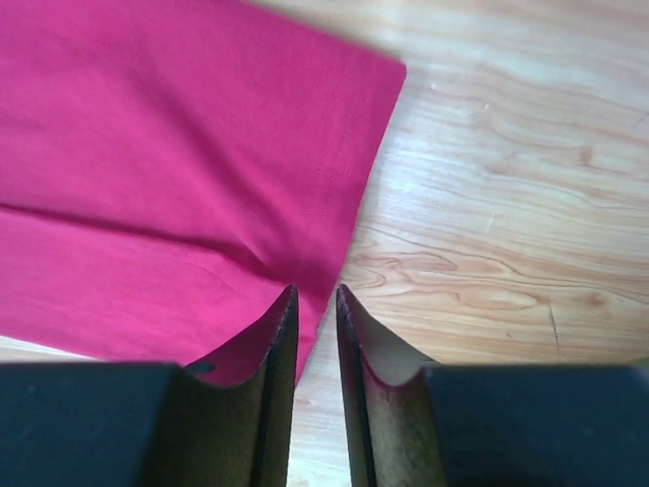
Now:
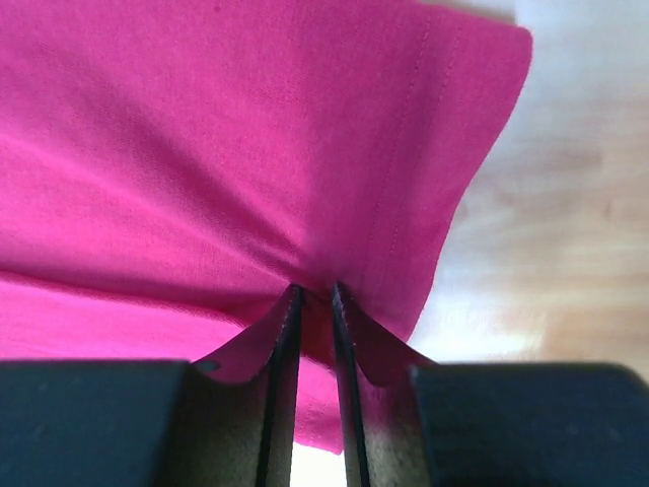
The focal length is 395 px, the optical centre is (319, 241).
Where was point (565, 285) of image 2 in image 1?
[433, 338]
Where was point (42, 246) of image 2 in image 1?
[92, 243]
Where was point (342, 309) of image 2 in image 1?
on the gripper
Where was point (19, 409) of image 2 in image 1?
on the gripper
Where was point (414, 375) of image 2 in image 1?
on the gripper
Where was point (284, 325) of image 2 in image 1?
on the gripper
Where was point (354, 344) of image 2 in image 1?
on the gripper
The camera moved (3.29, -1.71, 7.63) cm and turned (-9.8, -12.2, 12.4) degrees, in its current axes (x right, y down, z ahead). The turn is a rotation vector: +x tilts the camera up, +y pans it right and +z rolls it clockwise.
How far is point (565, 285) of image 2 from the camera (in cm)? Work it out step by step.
In image 1: (433, 338)
Lens distortion: small
Without the rotation = (433, 338) rotated by (9.8, 12.2, -12.4) degrees = (540, 237)
Parallax in y = 237 − 285 = -48 px
Pixels from centre = 237 − 241 = -4 px
Depth = (focal length × move down − pixels from centre × move ahead) / parallax = (395 × (-1.71) − (-4) × 7.63) / (-48) = (-675.45 − (-30.52)) / (-48) = -644.93 / (-48) = 13.4 cm
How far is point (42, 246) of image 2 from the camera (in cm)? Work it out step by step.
In image 1: (92, 243)
Lens distortion: small
Without the rotation = (92, 243) rotated by (9.8, 12.2, -12.4) degrees = (190, 214)
Parallax in x = 190 − 42 = 148 px
Pixels from centre = 190 − 319 = -129 px
Depth = (focal length × move right − pixels from centre × move ahead) / parallax = (395 × 3.29 − (-129) × 7.63) / 148 = (1299.55 − (-984.27)) / 148 = 2283.82 / 148 = 15.4 cm
